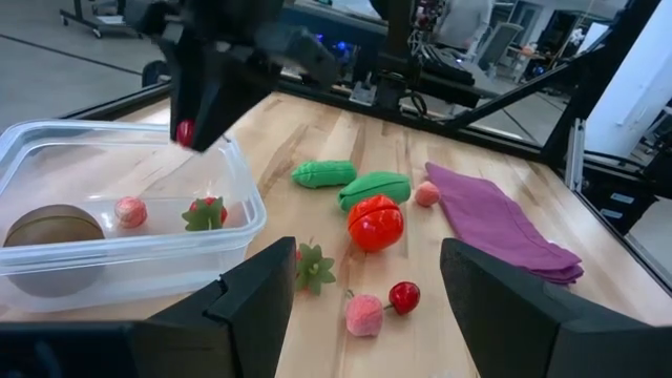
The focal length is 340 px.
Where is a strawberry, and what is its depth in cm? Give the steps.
Pixel: (206, 213)
Edges: (182, 216), (226, 212)
Apparent size = sqrt((226 - 182)^2 + (216 - 212)^2) = 44 px
Actual size: about 3.5 cm
Distance from the camera = focal length * actual size / apparent size = 340 * 3.5 / 44 = 27.0 cm
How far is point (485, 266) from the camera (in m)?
0.082
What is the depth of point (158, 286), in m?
0.224
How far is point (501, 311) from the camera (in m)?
0.073
